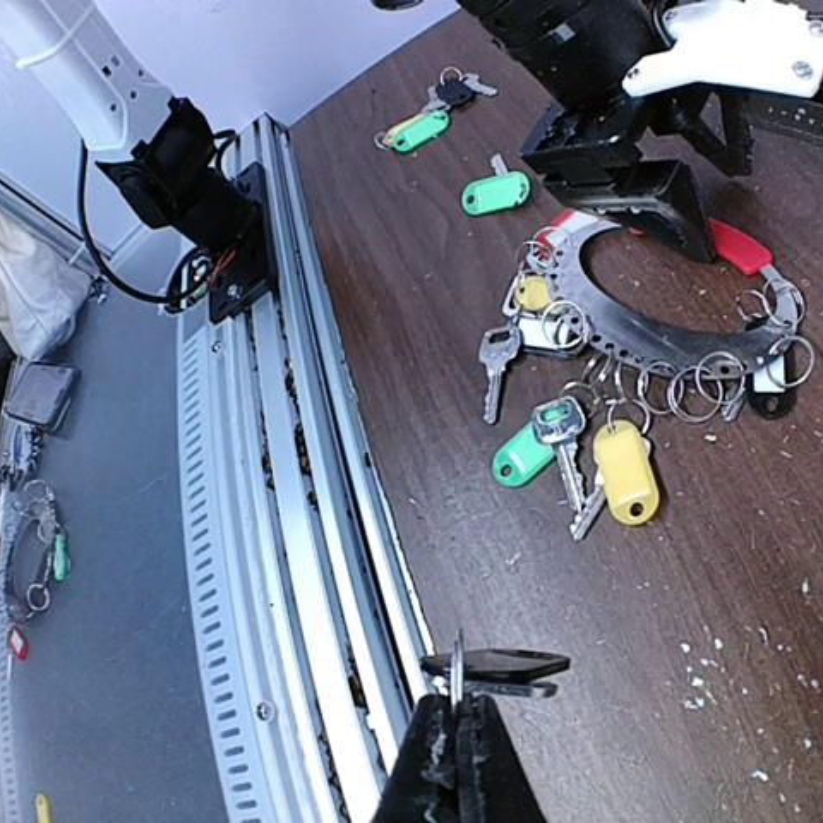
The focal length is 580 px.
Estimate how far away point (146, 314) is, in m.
0.531
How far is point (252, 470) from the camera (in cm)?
36.0
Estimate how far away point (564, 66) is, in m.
0.193
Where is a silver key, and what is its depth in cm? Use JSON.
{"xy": [499, 347], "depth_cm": 30.3}
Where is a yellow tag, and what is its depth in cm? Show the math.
Position in the image: (633, 498)
Endpoints: (604, 479), (651, 467)
Span in pixels = √((651 - 604)² + (479 - 467)²) = 49 px
Actual span ≈ 2.1 cm
Distance from the camera = focal length × actual span / span in pixels = 580 × 2.1 / 49 = 24.9 cm
